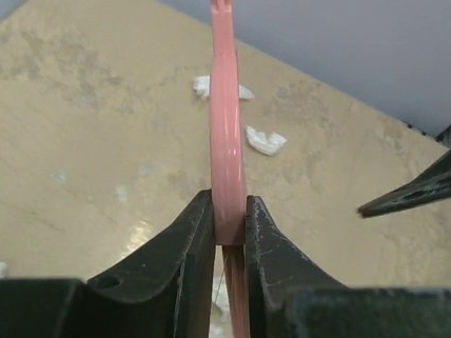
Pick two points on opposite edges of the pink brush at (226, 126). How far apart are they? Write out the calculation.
Actual size ≈ 1.0 cm
Endpoints: (210, 128), (240, 126)
Apparent size = √((240 - 210)² + (128 - 126)²) = 30 px
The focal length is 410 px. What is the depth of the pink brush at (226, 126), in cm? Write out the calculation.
Depth = focal length · actual size / apparent size = 410 · 1.0 / 30 = 13.7 cm
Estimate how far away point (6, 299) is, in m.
0.032
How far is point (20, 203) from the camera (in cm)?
41.9
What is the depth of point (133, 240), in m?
0.440
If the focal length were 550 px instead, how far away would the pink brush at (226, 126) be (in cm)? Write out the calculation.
Depth = focal length · actual size / apparent size = 550 · 1.0 / 30 = 18.3 cm
